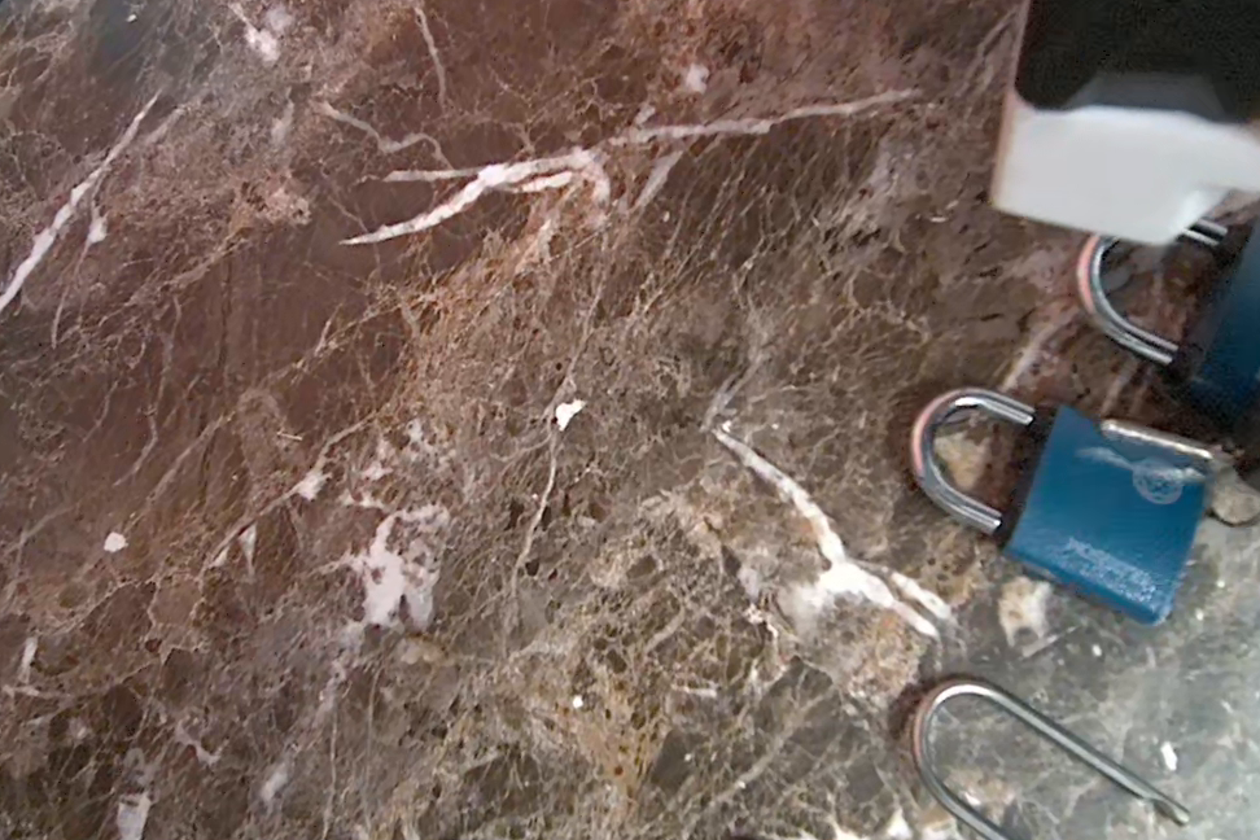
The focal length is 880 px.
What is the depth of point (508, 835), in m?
0.216
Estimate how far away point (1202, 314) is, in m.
0.214
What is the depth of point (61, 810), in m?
0.236
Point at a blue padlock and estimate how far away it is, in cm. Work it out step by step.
Position in the image: (1101, 524)
Endpoints: (1027, 567), (1077, 411)
Apparent size = √((1077 - 1027)² + (567 - 411)²) = 164 px
Real size ≈ 3.7 cm
Depth = focal length × real size / apparent size = 880 × 3.7 / 164 = 19.9 cm
